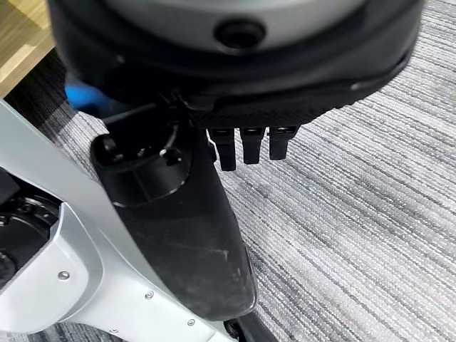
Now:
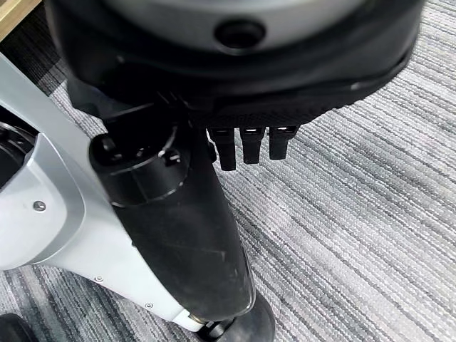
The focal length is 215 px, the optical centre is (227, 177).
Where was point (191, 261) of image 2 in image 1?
on the gripper
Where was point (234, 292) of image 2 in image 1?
on the gripper
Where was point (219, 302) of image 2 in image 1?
on the gripper
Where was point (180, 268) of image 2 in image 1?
on the gripper
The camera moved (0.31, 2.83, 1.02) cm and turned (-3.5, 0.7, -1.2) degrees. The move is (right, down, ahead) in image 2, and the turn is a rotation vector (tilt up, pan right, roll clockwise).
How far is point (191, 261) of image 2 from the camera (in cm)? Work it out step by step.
In image 1: it moves with the camera, so can't triangulate
Depth by eye ≈ 8.0 cm
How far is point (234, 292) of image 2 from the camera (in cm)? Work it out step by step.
In image 1: it moves with the camera, so can't triangulate
Depth by eye ≈ 9.8 cm
